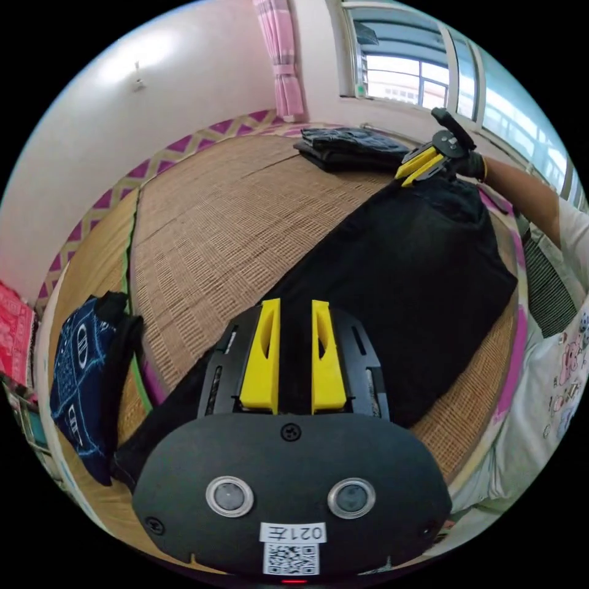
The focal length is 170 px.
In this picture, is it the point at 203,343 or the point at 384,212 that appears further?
the point at 384,212

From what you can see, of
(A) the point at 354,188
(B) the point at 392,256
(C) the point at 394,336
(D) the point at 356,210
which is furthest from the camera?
(A) the point at 354,188

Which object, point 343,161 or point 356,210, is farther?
point 343,161

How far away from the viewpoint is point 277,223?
1.028 ft

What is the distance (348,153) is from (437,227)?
30.1 cm

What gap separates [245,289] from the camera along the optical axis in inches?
9.83

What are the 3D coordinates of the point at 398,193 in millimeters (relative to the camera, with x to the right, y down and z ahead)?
(222, -233, 302)

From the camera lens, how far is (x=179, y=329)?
22.6cm

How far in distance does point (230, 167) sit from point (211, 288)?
23.49 inches

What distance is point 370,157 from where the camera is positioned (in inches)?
13.72

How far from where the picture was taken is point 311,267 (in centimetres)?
23.1

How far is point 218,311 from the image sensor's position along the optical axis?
0.235 metres

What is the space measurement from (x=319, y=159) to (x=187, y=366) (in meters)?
0.553

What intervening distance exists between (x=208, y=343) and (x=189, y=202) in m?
0.479

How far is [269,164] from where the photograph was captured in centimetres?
49.4

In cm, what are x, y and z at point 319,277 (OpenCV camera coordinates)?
(2.7, -2.8, 22.0)

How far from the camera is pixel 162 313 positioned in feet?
0.792

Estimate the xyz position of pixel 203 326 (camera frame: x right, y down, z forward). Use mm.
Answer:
(-136, 38, 226)

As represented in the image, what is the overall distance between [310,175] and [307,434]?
1.726 ft

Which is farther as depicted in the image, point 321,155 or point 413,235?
point 321,155

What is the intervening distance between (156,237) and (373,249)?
1.731 ft

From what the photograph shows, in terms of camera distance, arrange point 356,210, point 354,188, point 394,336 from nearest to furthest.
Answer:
point 394,336
point 356,210
point 354,188

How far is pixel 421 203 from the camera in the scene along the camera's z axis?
281mm
